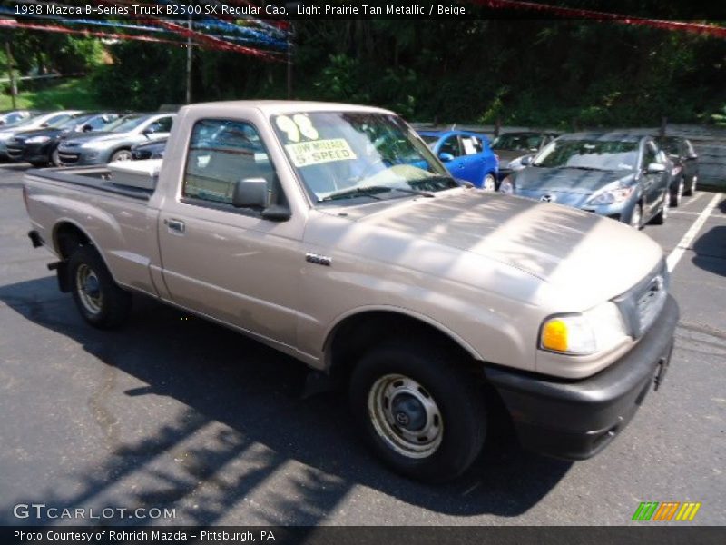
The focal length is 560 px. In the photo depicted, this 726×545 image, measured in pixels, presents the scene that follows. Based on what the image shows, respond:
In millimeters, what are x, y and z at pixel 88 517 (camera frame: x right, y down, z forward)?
(-1279, 1140, 2613)

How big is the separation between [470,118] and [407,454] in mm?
20871

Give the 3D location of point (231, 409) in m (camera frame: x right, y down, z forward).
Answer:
(-0.83, 0.87, 3.56)

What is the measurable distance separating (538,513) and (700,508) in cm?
80

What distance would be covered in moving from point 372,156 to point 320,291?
1067 millimetres

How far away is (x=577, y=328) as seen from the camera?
2340mm

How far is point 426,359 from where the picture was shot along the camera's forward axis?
2.67 meters

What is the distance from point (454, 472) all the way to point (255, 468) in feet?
3.44

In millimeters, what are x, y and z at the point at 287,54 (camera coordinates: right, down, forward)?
(-3528, -10162, 26109)

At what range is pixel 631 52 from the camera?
1945 centimetres

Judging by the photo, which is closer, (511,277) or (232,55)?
(511,277)

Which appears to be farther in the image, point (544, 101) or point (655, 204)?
point (544, 101)

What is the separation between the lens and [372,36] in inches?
1018

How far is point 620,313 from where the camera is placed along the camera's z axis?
8.34ft

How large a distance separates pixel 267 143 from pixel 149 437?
5.97ft

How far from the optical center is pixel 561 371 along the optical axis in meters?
2.35

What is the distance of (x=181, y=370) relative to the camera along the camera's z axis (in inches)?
160

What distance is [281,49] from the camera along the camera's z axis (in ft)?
90.6

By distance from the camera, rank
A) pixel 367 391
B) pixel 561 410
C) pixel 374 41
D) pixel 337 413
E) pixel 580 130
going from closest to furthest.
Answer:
pixel 561 410
pixel 367 391
pixel 337 413
pixel 580 130
pixel 374 41

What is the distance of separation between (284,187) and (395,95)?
2223 cm

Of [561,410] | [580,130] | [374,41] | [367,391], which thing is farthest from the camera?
[374,41]

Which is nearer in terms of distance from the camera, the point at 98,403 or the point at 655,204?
the point at 98,403

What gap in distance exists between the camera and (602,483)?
9.51 feet
